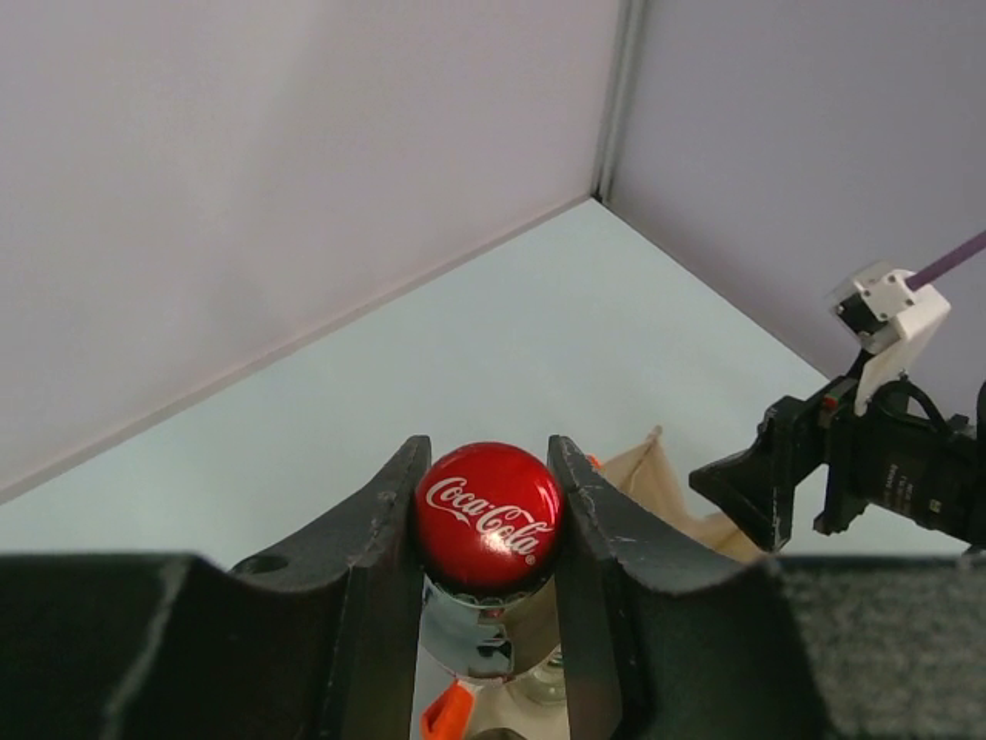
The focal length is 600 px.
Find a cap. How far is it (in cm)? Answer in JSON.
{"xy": [487, 501], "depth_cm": 10.2}
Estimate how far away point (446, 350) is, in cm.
83.4
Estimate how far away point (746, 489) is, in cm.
38.4
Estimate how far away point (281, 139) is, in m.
0.64
